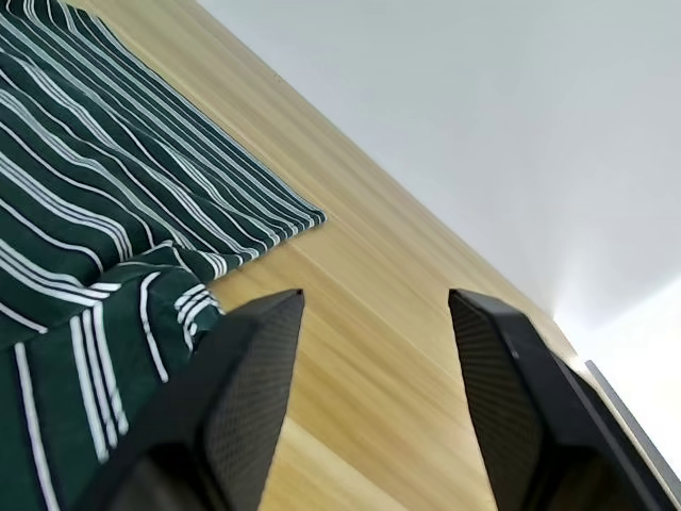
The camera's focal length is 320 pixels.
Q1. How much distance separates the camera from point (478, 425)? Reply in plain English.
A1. 7.9 centimetres from the camera.

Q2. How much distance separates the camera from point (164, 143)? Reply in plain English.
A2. 28.1 centimetres from the camera.

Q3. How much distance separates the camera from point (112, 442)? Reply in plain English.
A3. 11.2 centimetres from the camera.

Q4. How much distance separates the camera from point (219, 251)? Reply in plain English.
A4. 23.3 centimetres from the camera.

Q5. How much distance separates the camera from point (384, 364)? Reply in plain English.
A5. 27.0 centimetres from the camera.

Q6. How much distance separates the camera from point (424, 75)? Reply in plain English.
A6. 54.8 centimetres from the camera.

